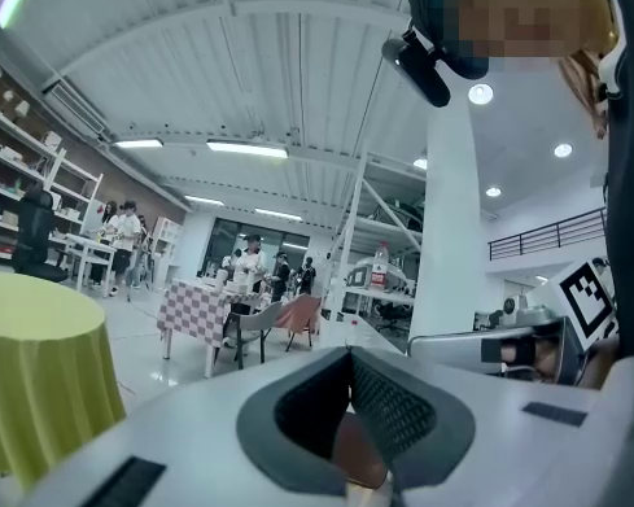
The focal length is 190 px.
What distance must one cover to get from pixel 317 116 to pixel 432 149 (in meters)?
1.601

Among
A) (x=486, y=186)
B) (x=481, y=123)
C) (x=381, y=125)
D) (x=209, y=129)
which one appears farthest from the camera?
(x=486, y=186)

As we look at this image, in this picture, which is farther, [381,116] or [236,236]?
[236,236]

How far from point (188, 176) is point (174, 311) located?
428.8 centimetres

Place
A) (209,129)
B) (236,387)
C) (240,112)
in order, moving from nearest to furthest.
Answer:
(236,387), (240,112), (209,129)

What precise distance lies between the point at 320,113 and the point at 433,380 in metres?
2.632

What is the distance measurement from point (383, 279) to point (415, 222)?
46.7 cm

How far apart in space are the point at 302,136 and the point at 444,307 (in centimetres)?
271.0

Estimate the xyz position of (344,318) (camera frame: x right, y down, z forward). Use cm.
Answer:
(33.0, 81.8, 237.0)

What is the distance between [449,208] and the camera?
0.912 meters

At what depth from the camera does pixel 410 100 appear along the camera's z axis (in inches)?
60.65

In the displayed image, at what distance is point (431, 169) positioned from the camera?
3.640ft

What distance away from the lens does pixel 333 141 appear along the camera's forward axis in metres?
2.497

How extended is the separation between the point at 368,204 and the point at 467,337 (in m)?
1.754

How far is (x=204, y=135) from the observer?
2.800m

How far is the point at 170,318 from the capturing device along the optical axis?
1.583m

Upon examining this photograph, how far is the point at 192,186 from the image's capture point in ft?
15.478

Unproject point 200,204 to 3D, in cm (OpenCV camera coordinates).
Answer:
(-325.8, -134.3, 506.5)

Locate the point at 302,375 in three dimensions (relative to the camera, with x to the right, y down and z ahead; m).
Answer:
(-0.007, 0.054, 0.079)

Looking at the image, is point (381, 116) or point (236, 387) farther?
point (381, 116)

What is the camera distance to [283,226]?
17.210 ft

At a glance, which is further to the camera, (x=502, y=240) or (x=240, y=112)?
(x=502, y=240)

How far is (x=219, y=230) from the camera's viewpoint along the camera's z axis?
525.3 cm
